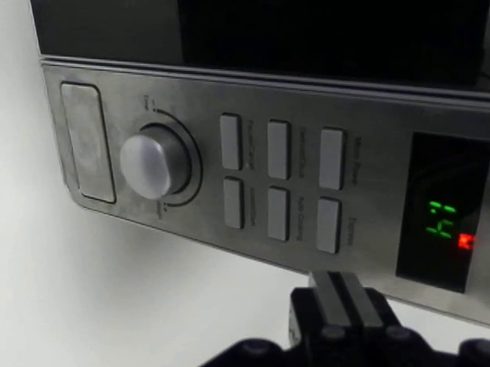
**Edge to edge, how wide is the display near (448,161)? (in mm) Number only.**
22

**Judging from the image, how far is the display near (448,161) from the microwave near (354,116)? (in mm) Number only.**
33

**Estimate the physical length of the display near (448,161) from the picture. (in mm) Number only.**
49

